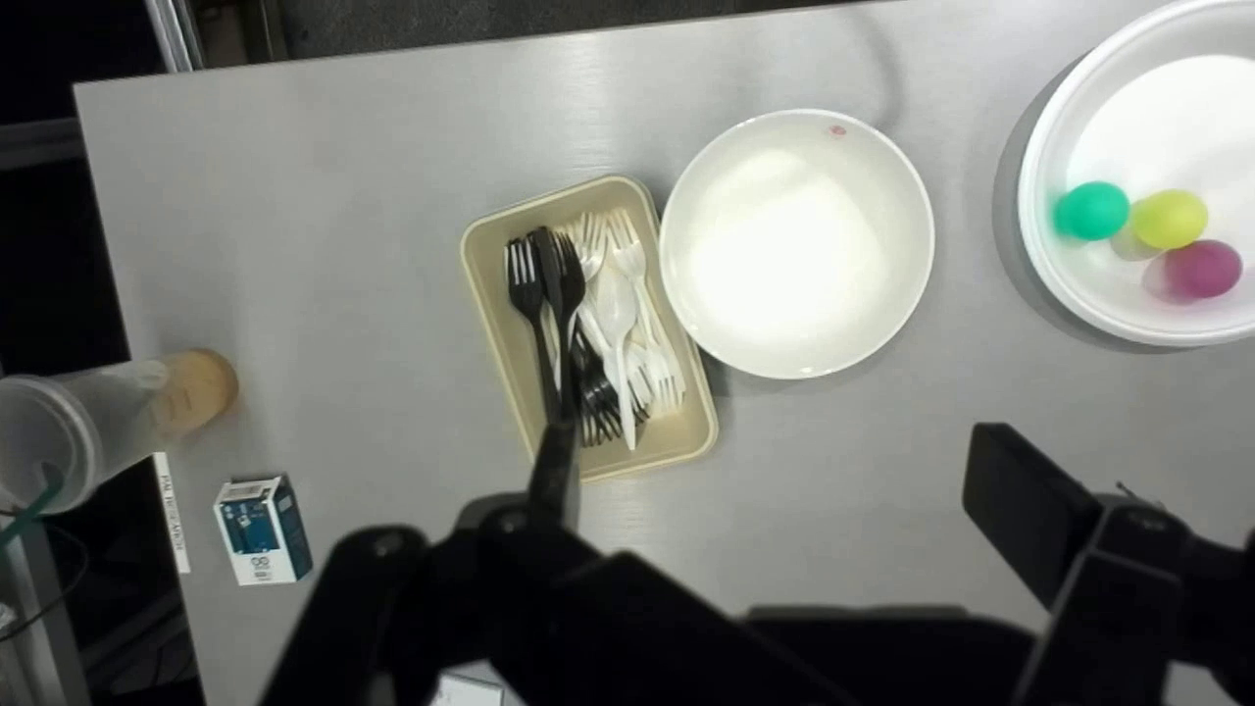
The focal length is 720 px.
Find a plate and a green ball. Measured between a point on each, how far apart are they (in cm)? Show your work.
Plate: pixel (1128, 117), depth ≈ 48.8 cm
Green ball: pixel (1093, 211), depth ≈ 47.9 cm
Offset in the image plane ≈ 7.2 cm
Depth offset = 48.8 - 47.9 = 0.9 cm
Total distance = √(offset in the image plane² + depth offset²) = √(7.2² + 0.9²) = 7.3 cm
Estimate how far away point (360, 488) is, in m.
0.67
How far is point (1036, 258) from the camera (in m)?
0.50
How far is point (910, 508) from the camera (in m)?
0.58
